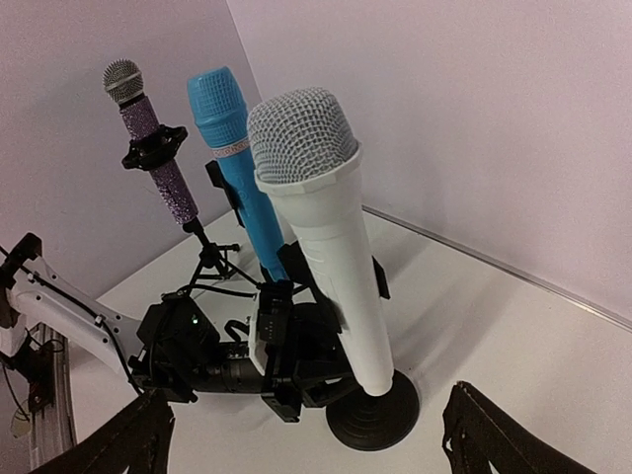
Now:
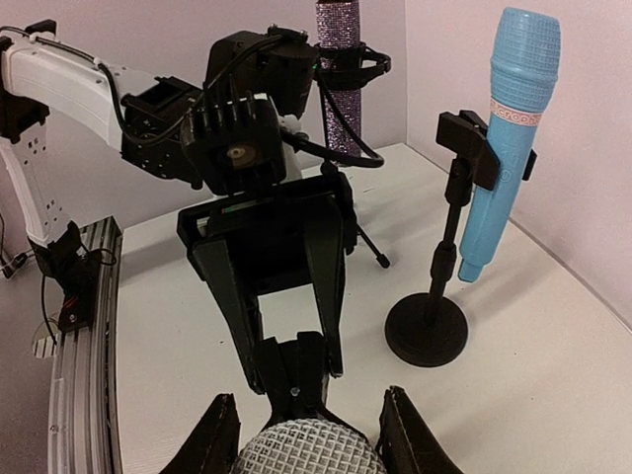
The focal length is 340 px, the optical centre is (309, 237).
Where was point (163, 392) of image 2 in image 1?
hidden
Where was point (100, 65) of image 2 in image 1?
moved
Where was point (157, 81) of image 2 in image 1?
moved
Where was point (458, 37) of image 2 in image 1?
[289, 72]
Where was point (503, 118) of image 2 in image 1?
[220, 157]
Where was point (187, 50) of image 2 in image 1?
[74, 158]
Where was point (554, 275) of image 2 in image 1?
[425, 251]
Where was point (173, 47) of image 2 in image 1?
[62, 158]
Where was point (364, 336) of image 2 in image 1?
hidden
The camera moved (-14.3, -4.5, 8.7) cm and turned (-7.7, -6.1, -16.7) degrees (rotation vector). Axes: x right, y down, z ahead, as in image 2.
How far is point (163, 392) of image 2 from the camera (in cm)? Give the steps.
Same point in image 1: hidden, so can't triangulate
Estimated depth ~ 38.7 cm
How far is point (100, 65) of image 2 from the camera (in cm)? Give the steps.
Same point in image 1: it moved, so can't triangulate
Estimated depth ~ 23.4 cm
